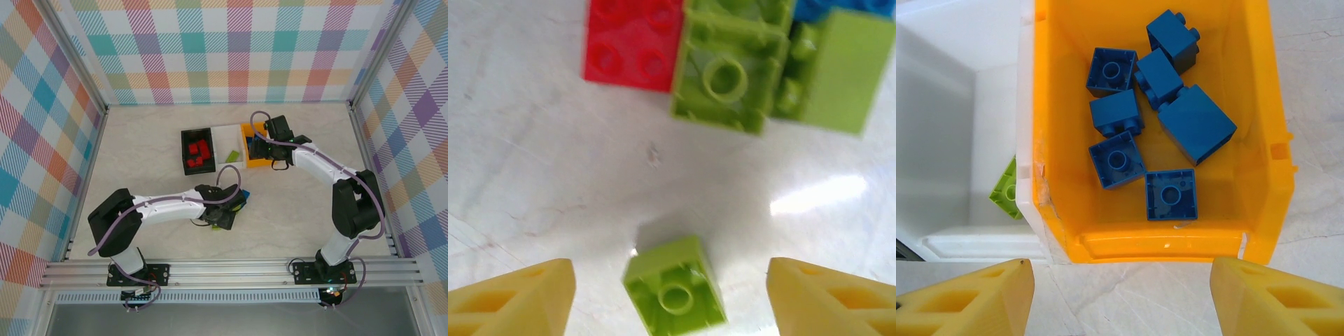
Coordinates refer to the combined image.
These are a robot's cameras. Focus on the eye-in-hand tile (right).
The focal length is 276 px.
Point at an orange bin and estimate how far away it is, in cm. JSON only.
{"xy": [1263, 140], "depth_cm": 12.0}
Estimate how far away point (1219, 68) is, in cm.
20.2
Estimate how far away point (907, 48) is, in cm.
19.6
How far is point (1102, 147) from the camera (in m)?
0.192
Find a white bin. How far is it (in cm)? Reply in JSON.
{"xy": [966, 239], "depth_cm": 18.9}
